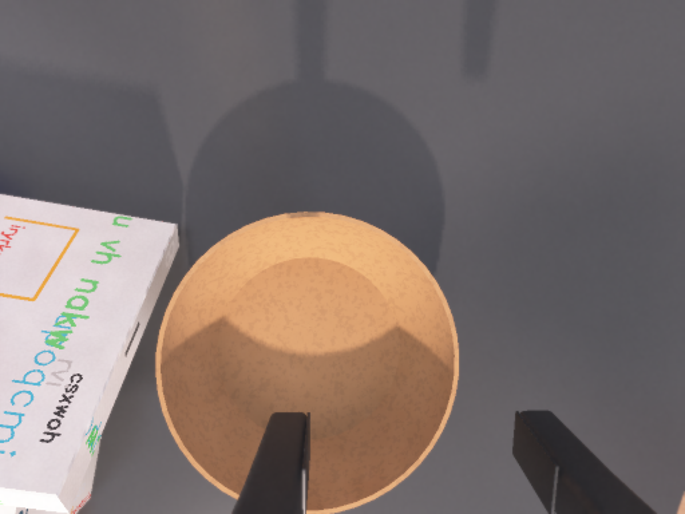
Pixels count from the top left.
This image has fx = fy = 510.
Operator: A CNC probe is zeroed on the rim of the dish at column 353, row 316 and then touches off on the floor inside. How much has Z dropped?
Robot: 28 mm.
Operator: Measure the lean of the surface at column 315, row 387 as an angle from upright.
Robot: 90°.
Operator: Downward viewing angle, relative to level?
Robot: 86°.
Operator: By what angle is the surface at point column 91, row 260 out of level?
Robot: 42°.
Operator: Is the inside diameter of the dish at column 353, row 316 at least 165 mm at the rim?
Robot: No.
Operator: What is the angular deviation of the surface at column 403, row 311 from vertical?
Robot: 36°.
